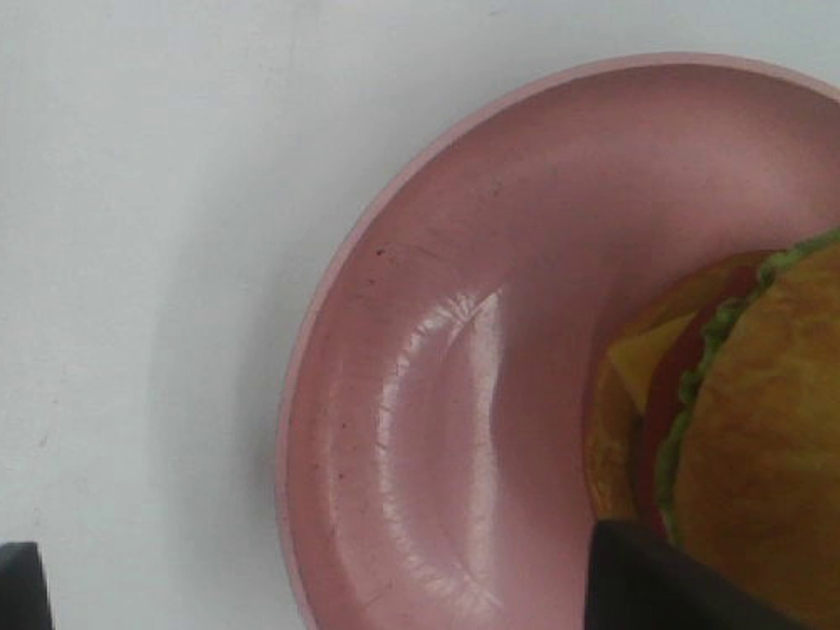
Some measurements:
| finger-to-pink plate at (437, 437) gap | 126 mm |
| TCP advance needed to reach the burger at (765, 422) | 49 mm |
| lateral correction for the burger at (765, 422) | 92 mm to the right |
